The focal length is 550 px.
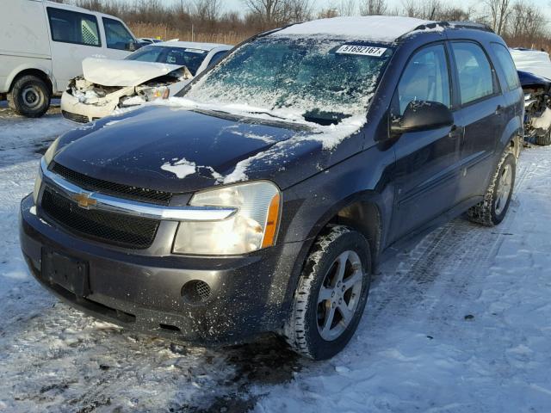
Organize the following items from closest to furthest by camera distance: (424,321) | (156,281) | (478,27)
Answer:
1. (156,281)
2. (424,321)
3. (478,27)

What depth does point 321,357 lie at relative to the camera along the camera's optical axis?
116 inches

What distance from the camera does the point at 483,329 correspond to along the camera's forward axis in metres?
3.41

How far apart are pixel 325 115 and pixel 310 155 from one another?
0.65 metres

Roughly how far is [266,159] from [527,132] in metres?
8.76

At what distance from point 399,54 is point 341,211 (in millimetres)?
1229

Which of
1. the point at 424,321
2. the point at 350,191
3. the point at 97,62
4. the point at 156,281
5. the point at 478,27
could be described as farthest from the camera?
the point at 97,62

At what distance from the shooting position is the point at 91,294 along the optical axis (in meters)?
2.61

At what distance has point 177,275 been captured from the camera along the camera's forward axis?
2.42 m

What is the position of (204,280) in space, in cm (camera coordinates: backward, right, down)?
(-242, -31, 32)

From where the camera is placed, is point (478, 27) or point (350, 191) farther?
point (478, 27)

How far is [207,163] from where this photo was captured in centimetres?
264

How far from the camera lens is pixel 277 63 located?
387cm

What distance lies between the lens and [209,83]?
408cm

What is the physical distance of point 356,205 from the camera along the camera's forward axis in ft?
10.2

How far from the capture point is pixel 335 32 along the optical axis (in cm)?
399

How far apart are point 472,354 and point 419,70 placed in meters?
1.87

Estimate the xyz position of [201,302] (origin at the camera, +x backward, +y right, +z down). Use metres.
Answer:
(-2.46, -0.33, 0.43)

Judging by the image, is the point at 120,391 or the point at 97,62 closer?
the point at 120,391

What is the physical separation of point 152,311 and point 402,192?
1727 millimetres

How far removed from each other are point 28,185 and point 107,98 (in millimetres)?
2896

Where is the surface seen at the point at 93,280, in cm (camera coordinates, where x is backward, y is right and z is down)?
(-256, -85, 35)

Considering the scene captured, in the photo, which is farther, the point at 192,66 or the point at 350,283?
the point at 192,66
